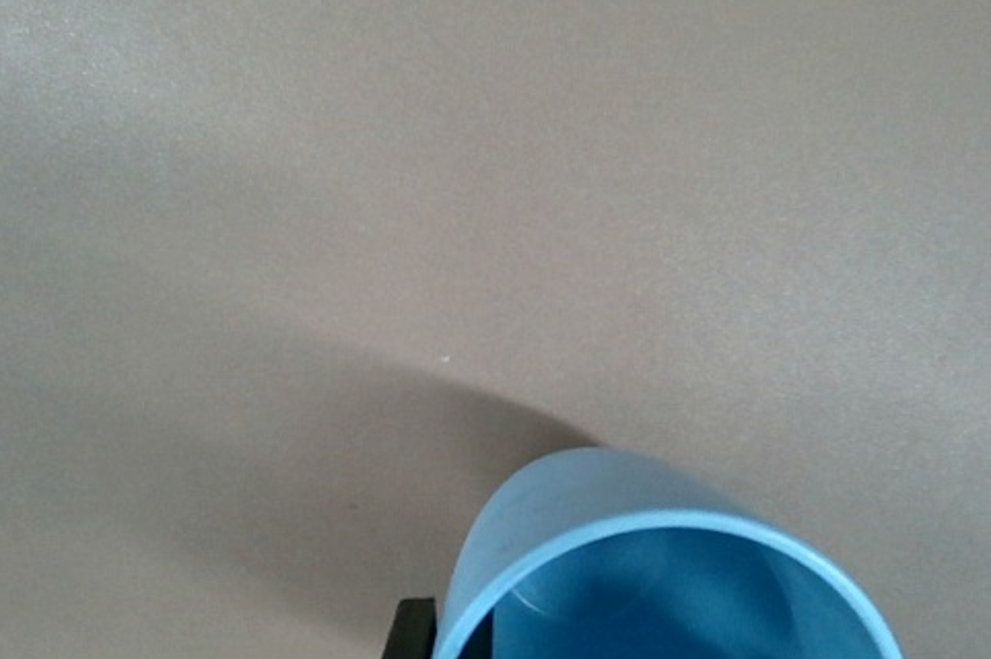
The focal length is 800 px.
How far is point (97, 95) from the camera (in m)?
0.196
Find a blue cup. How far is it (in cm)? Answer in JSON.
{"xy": [693, 647], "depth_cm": 18.9}
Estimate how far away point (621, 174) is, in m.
0.202
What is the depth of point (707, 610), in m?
0.192
